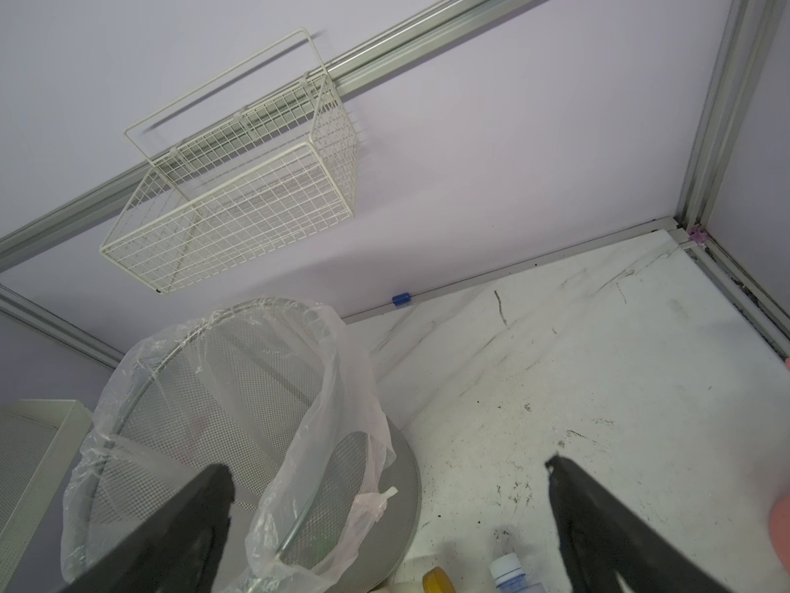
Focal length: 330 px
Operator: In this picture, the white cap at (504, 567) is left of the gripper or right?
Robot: right
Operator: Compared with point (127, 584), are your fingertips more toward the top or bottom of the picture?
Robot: top
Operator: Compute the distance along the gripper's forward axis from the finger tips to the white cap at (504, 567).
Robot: approximately 0.123 metres
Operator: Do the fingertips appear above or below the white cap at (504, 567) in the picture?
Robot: above
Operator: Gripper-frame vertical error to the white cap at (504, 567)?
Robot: down 0.309 metres
